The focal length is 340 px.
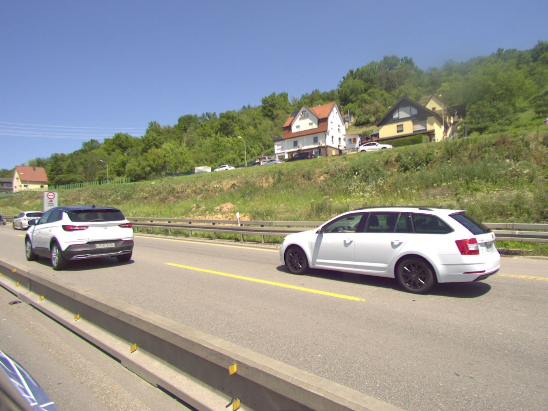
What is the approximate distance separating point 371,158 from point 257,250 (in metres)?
27.3

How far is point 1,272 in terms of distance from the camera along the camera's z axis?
7289mm

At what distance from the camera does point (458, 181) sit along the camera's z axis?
2352 cm

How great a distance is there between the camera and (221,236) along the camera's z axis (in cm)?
1595

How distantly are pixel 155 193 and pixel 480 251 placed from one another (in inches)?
2114

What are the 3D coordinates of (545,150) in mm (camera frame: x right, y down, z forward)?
(19219, -3771, 23286)

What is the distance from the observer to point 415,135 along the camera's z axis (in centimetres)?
5483

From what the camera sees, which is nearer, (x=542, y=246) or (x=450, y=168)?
(x=542, y=246)

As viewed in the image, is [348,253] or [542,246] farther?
[348,253]

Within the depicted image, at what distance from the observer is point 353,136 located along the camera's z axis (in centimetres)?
6612

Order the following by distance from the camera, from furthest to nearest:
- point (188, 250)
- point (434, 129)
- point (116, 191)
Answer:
point (116, 191)
point (434, 129)
point (188, 250)

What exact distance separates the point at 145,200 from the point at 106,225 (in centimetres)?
4905

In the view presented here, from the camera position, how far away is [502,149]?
2546 cm

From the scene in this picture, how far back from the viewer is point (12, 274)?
21.7 feet

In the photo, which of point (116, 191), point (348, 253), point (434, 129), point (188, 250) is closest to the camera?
point (348, 253)

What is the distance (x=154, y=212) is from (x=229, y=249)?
37323 millimetres

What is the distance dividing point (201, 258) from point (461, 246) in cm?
724

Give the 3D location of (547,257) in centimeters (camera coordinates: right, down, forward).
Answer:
(395, 73, 475)

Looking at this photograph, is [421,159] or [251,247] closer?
[251,247]

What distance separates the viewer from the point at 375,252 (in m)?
6.16

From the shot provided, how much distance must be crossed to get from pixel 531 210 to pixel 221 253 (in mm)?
11724

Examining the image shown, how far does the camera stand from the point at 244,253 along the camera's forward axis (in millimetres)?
11281

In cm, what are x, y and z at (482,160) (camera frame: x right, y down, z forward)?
(1624, -341, 2586)
